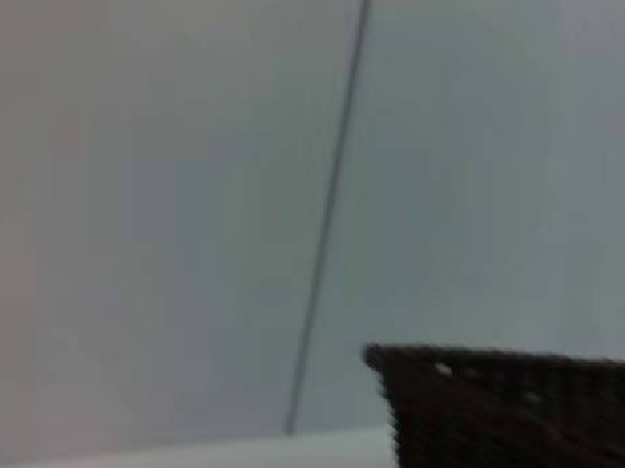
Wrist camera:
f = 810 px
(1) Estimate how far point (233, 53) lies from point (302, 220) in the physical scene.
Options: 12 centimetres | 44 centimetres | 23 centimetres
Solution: 12 centimetres
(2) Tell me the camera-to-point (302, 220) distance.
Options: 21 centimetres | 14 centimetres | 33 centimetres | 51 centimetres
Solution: 51 centimetres
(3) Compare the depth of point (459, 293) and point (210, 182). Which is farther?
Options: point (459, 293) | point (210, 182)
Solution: point (459, 293)
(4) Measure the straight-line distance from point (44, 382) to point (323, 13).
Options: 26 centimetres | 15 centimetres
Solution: 26 centimetres
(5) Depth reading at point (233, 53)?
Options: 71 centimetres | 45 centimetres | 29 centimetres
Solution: 45 centimetres
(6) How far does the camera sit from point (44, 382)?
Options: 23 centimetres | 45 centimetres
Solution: 45 centimetres
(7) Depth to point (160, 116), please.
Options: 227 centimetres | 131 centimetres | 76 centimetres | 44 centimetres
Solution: 44 centimetres
